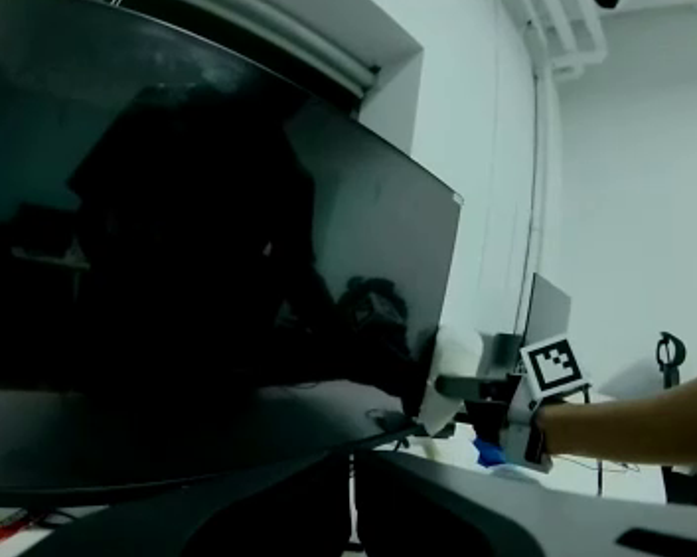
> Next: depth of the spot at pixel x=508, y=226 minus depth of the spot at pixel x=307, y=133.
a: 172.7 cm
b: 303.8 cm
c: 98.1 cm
c
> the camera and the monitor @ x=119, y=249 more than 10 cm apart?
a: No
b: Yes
b
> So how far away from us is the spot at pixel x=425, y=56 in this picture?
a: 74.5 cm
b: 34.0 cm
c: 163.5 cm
a
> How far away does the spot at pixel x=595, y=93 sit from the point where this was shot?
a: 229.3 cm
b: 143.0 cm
b
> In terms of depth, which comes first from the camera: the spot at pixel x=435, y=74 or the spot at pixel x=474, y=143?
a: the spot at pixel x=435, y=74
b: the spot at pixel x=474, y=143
a
